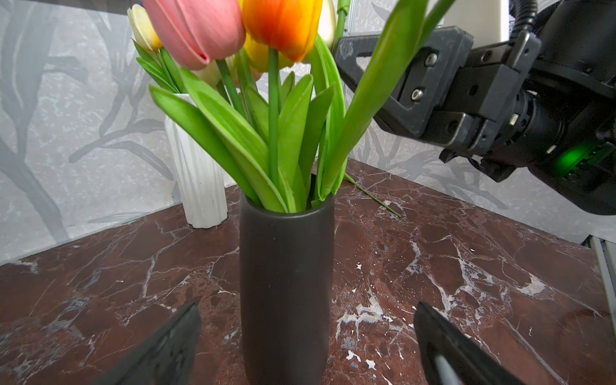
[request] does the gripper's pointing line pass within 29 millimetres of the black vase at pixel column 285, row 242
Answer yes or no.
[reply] Yes
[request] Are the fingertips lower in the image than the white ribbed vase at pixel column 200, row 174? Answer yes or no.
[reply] Yes.
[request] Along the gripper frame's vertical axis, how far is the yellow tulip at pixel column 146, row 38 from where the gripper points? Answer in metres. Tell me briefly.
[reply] You'd move 0.130 metres up.
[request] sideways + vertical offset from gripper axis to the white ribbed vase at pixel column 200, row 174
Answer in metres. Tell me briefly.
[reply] Shift 0.190 metres to the left and 0.062 metres down.
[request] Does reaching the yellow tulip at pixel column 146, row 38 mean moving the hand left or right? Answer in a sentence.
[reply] For alignment with the yellow tulip at pixel column 146, row 38, the direction of travel is left.
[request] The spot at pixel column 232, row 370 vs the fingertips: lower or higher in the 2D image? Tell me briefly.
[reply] In the 2D image, the spot at pixel column 232, row 370 appears lower than the fingertips.
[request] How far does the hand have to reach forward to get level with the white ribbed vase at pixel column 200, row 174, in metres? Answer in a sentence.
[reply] Only counting the approach direction, the white ribbed vase at pixel column 200, row 174 is forward of the fingertip plane by 0.306 metres.
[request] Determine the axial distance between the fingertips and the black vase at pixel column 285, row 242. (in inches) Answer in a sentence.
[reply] Along where the gripper points, the separation between its tips and the black vase at pixel column 285, row 242 is 1.9 inches.
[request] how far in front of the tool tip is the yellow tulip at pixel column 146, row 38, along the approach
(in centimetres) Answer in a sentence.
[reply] Projected onto the approach axis, the distance from the fingertips to the yellow tulip at pixel column 146, row 38 comes to 27.6 centimetres.
